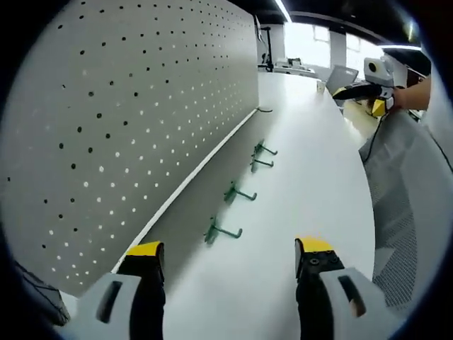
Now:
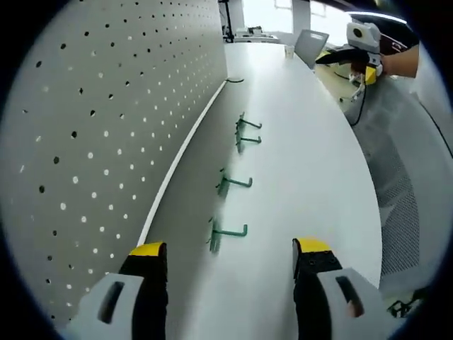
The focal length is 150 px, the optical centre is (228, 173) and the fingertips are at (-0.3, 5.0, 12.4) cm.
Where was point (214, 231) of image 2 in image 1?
[213, 227]
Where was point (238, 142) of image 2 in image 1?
[252, 163]
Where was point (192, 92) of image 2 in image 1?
[222, 115]
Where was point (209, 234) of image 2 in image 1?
[208, 229]
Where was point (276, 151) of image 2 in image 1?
[286, 175]
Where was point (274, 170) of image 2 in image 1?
[278, 190]
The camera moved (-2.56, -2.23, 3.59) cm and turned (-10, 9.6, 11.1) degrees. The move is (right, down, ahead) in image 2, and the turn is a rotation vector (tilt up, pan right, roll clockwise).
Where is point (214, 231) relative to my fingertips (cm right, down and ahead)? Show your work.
Match in image 1: (213, 227)
Lens distortion: small
Corrected for the turn = (213, 227) rotated by (10, -9.6, -11.1) degrees = (197, 204)
Parallax in y = 204 - 231 = -27 px
Pixels from centre = 204 - 173 = 31 px
Depth = (focal length · move down - pixels from centre · move ahead) / parallax = (150 · (-2.23) - 31 · 3.59) / (-27) = (-334.5 - 111.29) / (-27) = -445.79 / (-27) = 16.5 cm
Right of the camera ≈ -1.6 cm
Down from the camera ≈ 6.8 cm
From the fingertips = (right, down, depth) - fingertips = (-1.6, 6.8, 16.5) - (-0.3, 5.0, 12.4) = (-1.3, 1.8, 4.1) cm
Is that point where the fingertips would close? no
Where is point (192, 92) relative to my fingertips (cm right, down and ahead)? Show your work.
Match in image 1: (222, 115)
Lens distortion: too large to triangulate
Depth by eye ≈ 25.0 cm
Right of the camera ≈ -6.7 cm
Down from the camera ≈ -15.3 cm
From the fingertips = (right, down, depth) - fingertips = (-6.7, -15.3, 25.0) - (-0.3, 5.0, 12.4) = (-6.4, -20.3, 12.6) cm
Is that point where the fingertips would close? no
